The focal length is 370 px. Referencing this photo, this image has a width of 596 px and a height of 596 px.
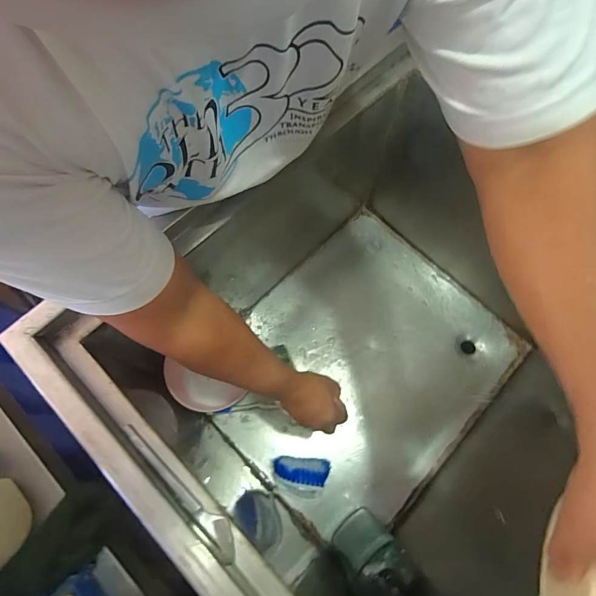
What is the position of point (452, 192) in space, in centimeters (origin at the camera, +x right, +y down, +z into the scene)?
(29.6, -20.2, 70.5)

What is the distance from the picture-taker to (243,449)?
0.73m

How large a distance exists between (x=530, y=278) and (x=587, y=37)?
0.15 metres

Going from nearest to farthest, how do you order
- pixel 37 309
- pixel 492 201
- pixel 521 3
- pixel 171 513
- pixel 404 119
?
pixel 521 3 < pixel 492 201 < pixel 171 513 < pixel 37 309 < pixel 404 119

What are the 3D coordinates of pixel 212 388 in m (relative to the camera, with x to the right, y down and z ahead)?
(-0.149, 0.159, 0.642)

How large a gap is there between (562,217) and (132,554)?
27.01 inches

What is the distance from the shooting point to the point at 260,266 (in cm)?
89.9

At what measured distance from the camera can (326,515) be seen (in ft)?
2.28

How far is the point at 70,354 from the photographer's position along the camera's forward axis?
40.1 cm

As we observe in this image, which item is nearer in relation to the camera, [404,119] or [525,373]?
[404,119]

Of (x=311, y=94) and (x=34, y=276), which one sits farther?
(x=311, y=94)

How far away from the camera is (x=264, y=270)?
90.1 centimetres

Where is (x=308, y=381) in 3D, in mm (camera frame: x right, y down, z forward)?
(15, 117, 516)

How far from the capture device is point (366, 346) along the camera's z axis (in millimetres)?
814

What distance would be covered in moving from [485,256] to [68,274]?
0.75m

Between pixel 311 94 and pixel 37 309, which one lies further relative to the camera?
pixel 37 309

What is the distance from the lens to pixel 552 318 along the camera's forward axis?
0.835 feet

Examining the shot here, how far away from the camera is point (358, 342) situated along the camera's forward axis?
81.6 centimetres

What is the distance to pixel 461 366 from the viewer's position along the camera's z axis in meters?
0.81

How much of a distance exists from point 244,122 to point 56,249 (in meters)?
0.20

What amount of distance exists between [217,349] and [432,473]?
588mm

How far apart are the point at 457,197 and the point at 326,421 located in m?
0.49

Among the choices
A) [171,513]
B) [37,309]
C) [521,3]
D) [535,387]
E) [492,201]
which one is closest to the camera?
[521,3]
